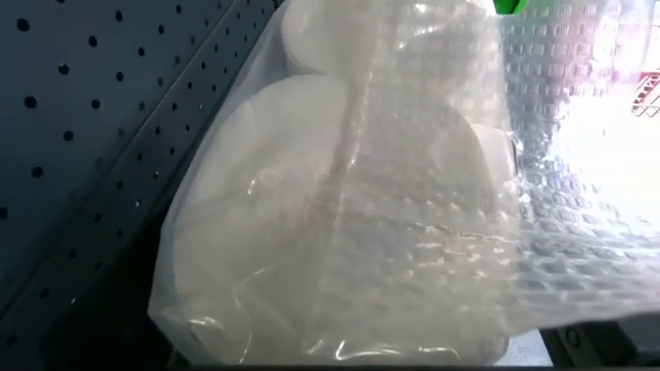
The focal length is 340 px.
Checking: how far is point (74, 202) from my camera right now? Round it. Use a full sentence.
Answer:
The scene depth at point (74, 202) is 20 cm.
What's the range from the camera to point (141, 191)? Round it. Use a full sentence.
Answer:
Judging by eye, point (141, 191) is 25 cm from the camera.
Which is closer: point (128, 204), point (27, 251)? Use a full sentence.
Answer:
Out of point (128, 204) and point (27, 251), closest to the camera is point (27, 251).
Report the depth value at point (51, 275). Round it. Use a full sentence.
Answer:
Relative to the camera, point (51, 275) sits at a depth of 20 cm.
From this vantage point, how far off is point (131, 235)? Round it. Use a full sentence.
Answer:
The depth of point (131, 235) is 25 cm.
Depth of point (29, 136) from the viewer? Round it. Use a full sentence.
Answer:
The z-distance from the camera to point (29, 136) is 17 cm.
